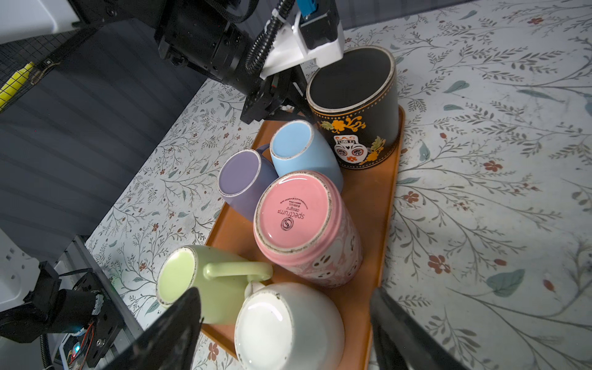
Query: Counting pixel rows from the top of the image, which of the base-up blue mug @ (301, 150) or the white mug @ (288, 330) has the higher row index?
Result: the white mug
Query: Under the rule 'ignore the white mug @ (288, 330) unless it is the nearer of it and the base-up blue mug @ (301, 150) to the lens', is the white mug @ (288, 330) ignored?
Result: no
